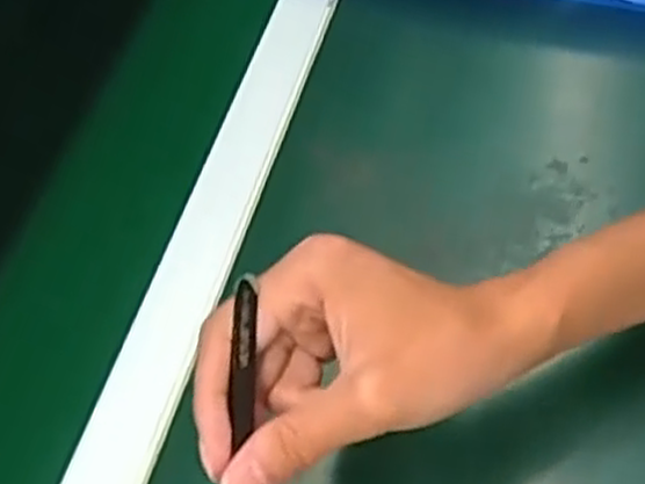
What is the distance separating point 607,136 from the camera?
0.509 m

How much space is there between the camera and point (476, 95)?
55.2cm

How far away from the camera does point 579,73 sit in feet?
1.808

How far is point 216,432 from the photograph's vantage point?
0.332 meters

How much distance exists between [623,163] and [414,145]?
0.128 meters

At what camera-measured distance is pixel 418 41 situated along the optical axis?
578 mm

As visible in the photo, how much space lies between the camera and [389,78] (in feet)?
1.837

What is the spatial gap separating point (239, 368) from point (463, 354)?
0.083 meters

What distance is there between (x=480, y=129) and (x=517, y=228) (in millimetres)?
81

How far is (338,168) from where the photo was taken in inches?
20.51

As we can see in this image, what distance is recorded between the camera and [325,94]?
0.545 m

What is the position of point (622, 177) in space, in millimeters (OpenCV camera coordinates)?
(176, -37, 484)

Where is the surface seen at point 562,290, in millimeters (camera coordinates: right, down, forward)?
(100, 20, 349)

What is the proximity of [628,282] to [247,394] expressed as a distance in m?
0.163

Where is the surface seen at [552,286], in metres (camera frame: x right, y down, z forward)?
(0.096, 0.019, 0.350)

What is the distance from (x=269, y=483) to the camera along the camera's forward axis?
0.330m

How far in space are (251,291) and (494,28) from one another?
333mm
